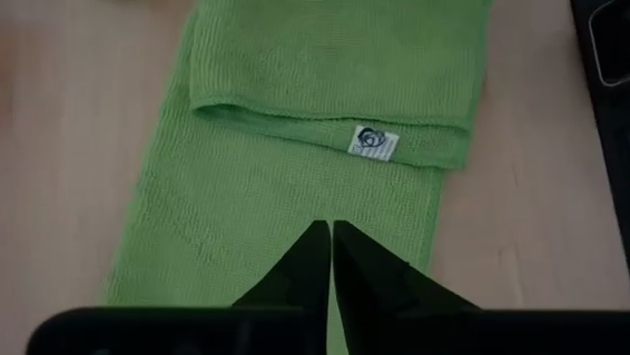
- Quick one: depth of pixel 342,337 in inches? Just the number.
= 7.0
- How far from the camera would you say the small label near 372,141 is in inches? Just the number.
= 7.3
- Distance from camera: which is greater, pixel 627,226 or pixel 299,244?
= pixel 627,226
